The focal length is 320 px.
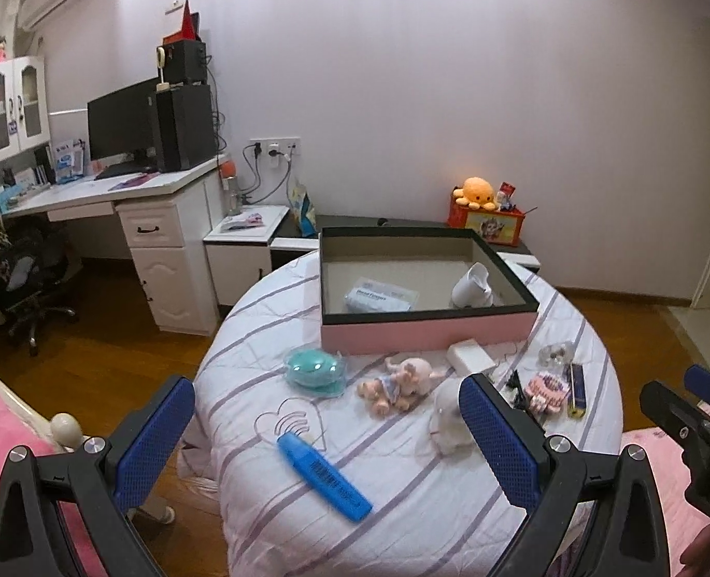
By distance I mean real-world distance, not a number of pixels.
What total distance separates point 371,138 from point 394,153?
12.7cm

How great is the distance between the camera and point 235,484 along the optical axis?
235mm

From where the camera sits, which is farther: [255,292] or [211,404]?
[255,292]

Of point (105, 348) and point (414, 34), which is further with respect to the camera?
point (105, 348)

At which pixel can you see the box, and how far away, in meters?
(380, 297), 0.404 meters

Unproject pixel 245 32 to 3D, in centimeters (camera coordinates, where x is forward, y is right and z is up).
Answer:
(105.8, -46.8, 118.2)

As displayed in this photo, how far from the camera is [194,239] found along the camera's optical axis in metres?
1.175

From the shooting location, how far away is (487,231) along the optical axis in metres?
1.348

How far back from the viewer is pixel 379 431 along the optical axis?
28.2 centimetres

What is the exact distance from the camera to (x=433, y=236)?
1.818 feet

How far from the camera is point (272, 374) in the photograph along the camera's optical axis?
1.089 feet

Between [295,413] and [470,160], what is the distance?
4.759ft

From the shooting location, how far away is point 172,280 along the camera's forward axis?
118.8cm

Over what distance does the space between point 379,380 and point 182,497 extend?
2.981 ft

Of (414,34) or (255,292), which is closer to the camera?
(255,292)

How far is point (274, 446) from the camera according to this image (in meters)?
0.260

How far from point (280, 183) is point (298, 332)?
1.261 metres

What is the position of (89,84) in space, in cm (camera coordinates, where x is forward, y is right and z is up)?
(109.8, -154.3, 123.1)
